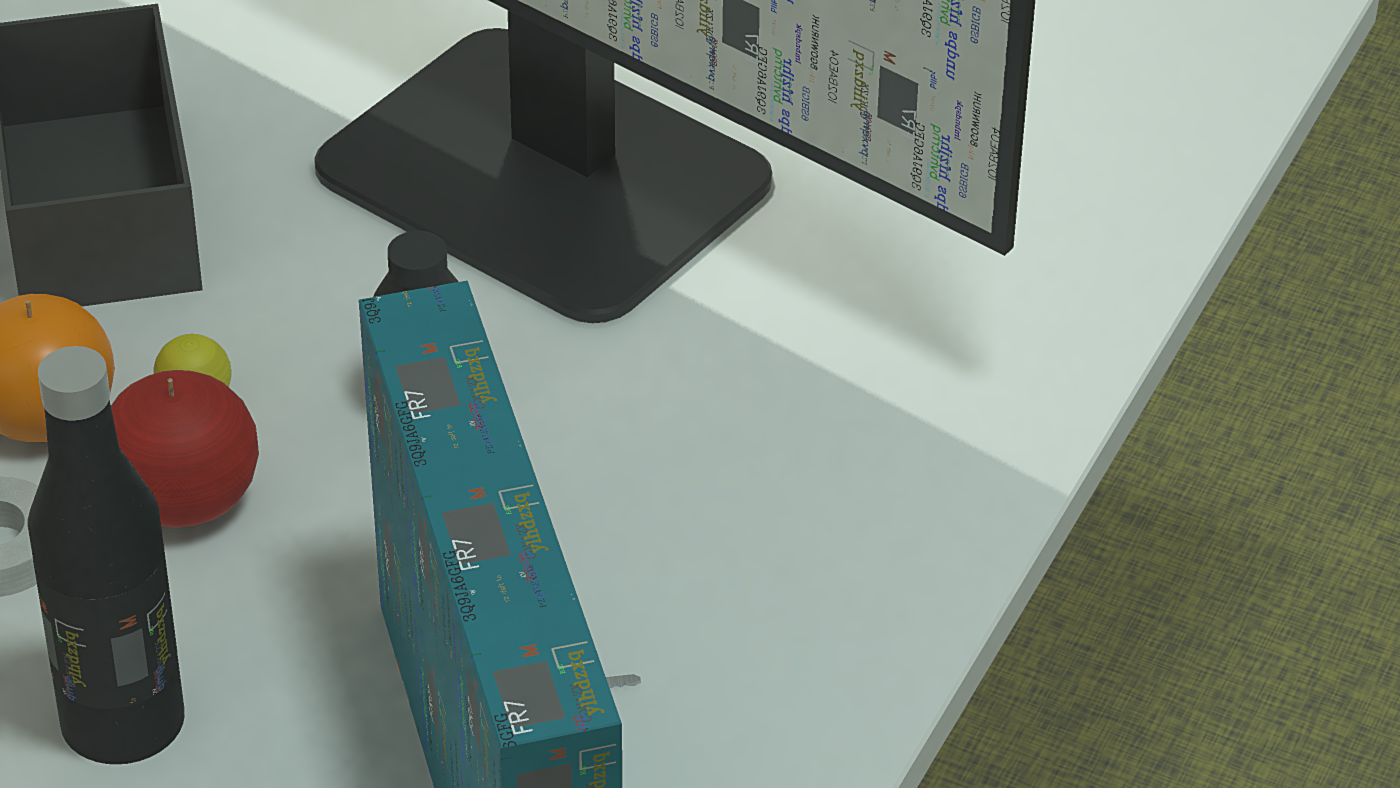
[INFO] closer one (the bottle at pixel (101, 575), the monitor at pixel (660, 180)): the bottle
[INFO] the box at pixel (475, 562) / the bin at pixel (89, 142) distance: 2 feet
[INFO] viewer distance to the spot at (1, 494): 6 feet
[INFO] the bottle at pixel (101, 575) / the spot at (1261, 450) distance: 5 feet
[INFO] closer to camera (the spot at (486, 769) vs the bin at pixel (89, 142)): the spot at (486, 769)
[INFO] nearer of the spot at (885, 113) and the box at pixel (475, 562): the box at pixel (475, 562)
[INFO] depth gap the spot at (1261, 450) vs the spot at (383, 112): 3 feet
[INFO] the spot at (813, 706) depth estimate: 6 feet
